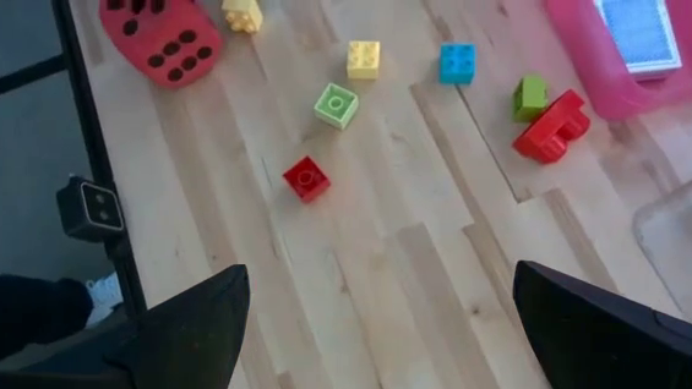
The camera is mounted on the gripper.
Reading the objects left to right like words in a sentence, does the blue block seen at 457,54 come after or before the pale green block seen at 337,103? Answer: after
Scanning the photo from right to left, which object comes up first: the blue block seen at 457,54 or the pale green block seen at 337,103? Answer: the blue block
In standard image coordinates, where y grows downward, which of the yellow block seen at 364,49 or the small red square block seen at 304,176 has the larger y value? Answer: the small red square block
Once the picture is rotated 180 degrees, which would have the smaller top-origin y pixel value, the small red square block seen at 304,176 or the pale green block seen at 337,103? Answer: the small red square block
